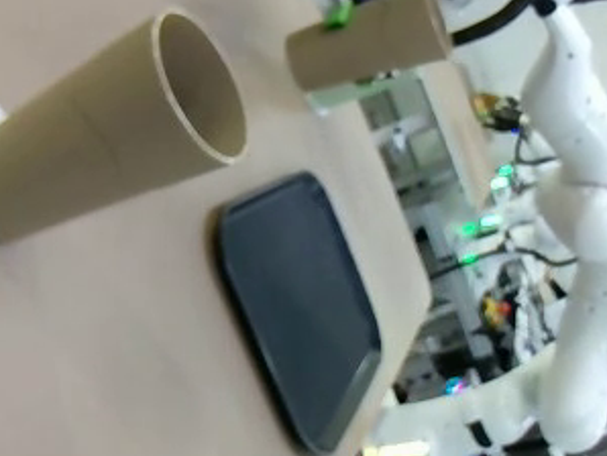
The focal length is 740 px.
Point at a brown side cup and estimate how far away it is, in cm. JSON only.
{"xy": [145, 119], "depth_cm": 33.9}
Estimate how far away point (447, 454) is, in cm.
120.8
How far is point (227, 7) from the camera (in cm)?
90.0
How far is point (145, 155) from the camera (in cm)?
35.3
